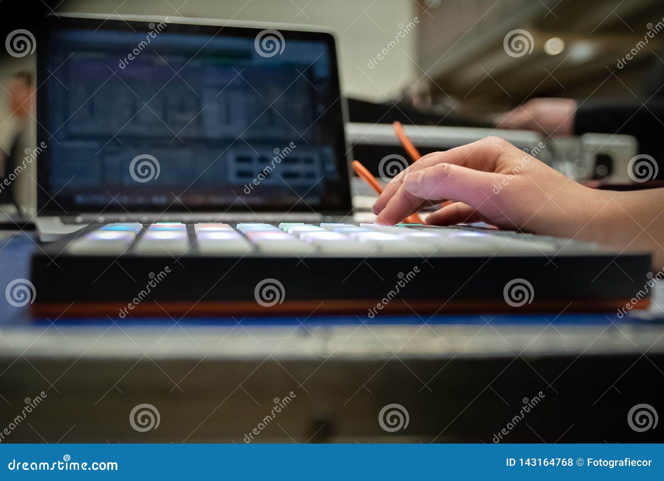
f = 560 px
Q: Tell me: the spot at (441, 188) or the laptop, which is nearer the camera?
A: spot at (441, 188)
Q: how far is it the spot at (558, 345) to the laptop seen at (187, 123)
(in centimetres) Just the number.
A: 43.0
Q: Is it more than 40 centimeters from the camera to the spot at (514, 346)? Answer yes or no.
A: No
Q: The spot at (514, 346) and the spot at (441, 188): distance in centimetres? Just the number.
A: 18.1
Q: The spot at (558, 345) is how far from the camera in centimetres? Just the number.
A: 24.4
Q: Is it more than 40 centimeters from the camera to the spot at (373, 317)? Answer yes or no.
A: No
